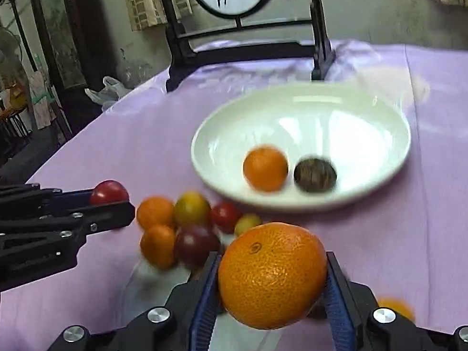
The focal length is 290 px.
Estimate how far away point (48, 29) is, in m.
1.22
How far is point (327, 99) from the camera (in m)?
0.41
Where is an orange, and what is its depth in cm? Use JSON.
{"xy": [272, 270], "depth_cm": 9.2}
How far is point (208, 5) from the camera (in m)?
0.55
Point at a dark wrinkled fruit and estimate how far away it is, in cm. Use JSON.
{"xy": [314, 173], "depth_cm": 27.7}
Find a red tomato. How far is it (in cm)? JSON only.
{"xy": [110, 190], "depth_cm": 18.6}
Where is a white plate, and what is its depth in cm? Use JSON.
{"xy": [343, 124], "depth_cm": 37.0}
